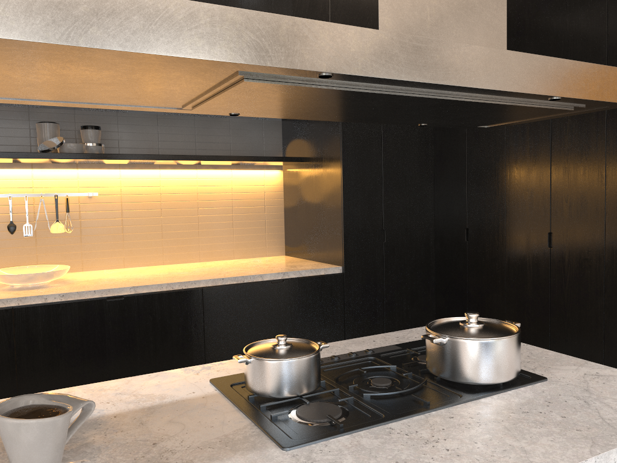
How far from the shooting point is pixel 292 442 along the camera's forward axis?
113 cm

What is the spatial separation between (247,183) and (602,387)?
11.9ft

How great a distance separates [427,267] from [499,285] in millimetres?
690

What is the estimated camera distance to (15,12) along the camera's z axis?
740 millimetres

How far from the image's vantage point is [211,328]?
3.54 metres

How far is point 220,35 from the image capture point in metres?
0.88

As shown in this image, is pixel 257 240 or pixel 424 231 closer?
pixel 424 231

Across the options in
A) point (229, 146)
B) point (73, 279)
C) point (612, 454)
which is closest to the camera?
point (612, 454)

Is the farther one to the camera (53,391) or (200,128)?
(200,128)

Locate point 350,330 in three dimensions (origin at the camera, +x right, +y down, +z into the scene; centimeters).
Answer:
(32, 75, 406)

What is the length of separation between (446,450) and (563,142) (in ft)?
9.13

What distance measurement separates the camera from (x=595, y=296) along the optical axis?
3200 mm

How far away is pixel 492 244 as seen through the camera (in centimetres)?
388

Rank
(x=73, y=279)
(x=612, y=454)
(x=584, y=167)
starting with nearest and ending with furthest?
(x=612, y=454) < (x=584, y=167) < (x=73, y=279)

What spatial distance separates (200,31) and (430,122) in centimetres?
93

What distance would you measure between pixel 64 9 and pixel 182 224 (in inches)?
147

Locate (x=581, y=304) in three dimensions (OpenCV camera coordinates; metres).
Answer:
(1.68, 0.45, 3.28)

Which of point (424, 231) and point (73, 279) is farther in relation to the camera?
point (424, 231)

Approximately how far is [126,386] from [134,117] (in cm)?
314

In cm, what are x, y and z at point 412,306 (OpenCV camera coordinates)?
(84, 61, 434)

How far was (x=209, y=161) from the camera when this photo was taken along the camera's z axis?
421cm

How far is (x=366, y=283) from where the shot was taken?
4116 mm

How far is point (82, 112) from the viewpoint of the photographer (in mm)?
4043
